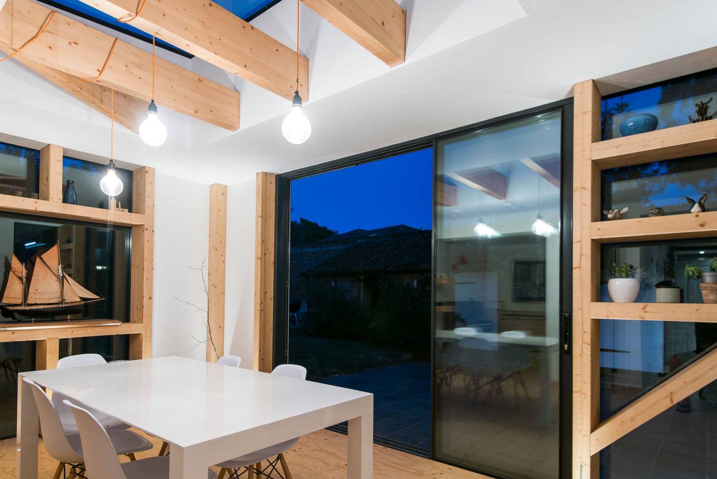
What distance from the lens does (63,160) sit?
4.55 metres

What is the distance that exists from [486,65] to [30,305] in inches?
166

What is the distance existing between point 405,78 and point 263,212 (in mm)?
2708

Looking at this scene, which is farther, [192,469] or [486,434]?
[486,434]

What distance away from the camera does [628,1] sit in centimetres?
223

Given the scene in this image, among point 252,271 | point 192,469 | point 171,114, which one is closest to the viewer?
point 192,469

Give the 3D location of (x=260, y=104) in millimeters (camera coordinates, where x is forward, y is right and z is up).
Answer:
(3781, -763, 1051)

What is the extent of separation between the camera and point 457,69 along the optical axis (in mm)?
2853

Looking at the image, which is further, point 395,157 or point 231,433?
point 395,157

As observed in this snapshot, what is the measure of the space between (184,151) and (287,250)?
1469mm

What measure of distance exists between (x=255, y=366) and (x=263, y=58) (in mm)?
3195

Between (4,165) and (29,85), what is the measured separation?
121 cm

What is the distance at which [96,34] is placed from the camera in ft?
10.1

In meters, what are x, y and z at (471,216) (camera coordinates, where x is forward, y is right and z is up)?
(3.74, 0.84, 0.17)

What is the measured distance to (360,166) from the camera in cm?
471

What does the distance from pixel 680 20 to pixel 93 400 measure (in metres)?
3.28

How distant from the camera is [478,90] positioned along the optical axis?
316 cm

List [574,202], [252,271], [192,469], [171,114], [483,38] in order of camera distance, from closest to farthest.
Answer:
1. [192,469]
2. [483,38]
3. [574,202]
4. [171,114]
5. [252,271]

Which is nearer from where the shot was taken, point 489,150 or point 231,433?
point 231,433

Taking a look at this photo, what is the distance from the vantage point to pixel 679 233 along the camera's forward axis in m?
2.77

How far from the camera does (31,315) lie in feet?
14.1

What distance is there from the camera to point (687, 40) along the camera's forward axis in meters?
2.54

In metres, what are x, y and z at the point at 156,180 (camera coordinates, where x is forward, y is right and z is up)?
(5.18, -2.16, 0.63)
